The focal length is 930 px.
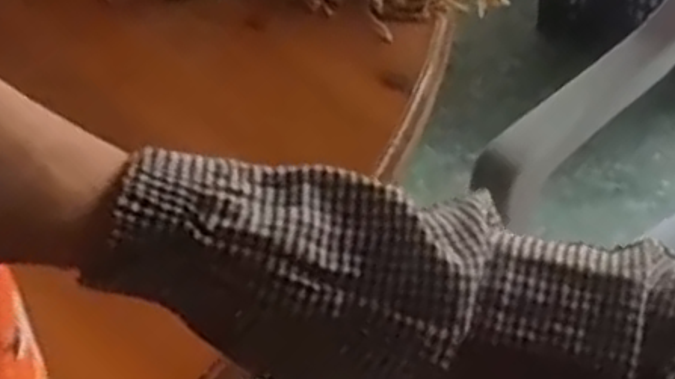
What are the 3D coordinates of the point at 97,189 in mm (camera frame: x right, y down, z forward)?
(-77, 0, 334)

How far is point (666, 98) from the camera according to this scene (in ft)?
5.571

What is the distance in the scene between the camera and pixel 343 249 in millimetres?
347

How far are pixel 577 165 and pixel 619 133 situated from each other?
4.98 inches

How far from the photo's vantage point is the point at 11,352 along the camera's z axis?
40.4 centimetres

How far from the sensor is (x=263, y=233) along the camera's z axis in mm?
337

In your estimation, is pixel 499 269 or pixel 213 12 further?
pixel 213 12

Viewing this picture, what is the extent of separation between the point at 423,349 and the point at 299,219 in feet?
0.210

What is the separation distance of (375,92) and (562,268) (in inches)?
11.63

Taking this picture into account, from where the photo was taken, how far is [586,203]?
1533 mm

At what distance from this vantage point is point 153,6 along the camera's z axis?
0.691 meters

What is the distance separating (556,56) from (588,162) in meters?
0.353

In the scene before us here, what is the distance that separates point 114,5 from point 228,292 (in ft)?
1.332

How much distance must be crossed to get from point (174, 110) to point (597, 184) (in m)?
1.093

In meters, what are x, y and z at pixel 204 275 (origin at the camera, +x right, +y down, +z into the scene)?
(-0.044, 0.030, 0.342)

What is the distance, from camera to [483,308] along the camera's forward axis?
34.5 cm

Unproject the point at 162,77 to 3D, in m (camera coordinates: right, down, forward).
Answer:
(-0.109, -0.073, 0.639)

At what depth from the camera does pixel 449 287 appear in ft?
1.105

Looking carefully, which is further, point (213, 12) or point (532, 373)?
point (213, 12)

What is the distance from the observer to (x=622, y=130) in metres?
1.660
